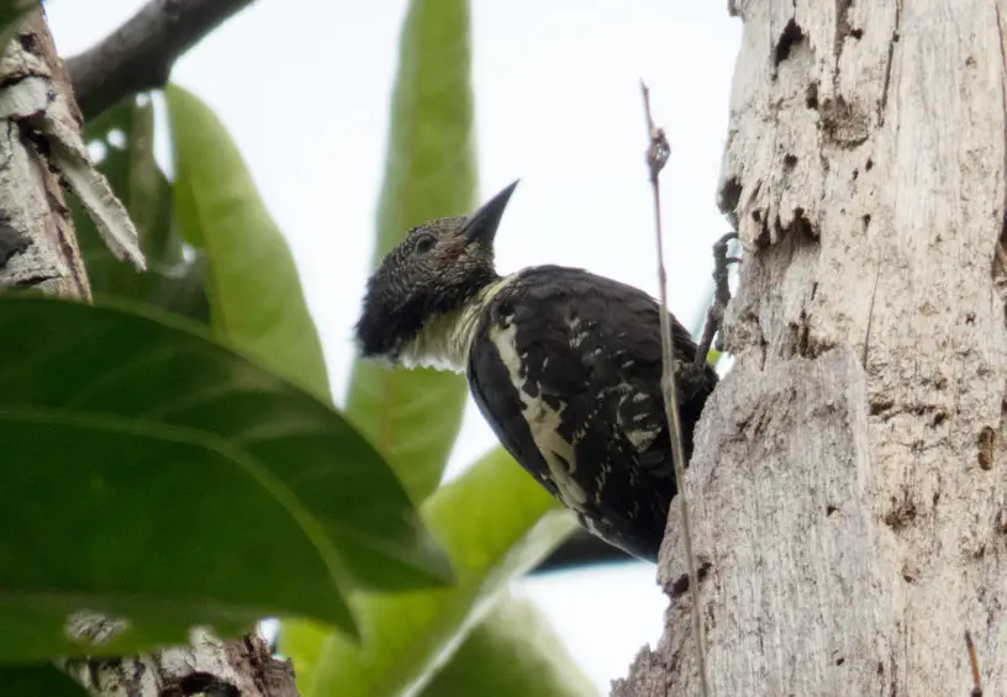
**Question:** Determine whether the green leaf at pixel [240, 248] or the bare twig at pixel [670, 384] is closer to the camera. Tell me briefly.
**Answer:** The bare twig.

